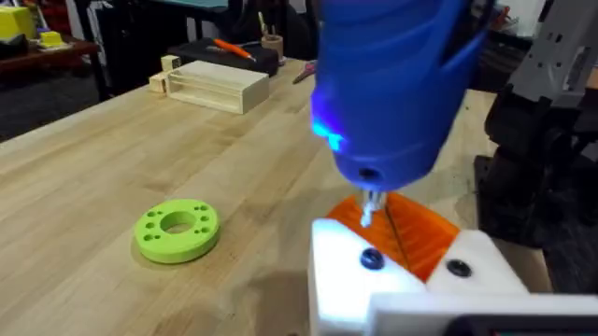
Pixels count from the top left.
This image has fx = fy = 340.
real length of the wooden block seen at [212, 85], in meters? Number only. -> 0.212
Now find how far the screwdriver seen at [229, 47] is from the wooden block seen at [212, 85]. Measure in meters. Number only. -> 0.189
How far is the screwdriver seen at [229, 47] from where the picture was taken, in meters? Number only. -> 0.819
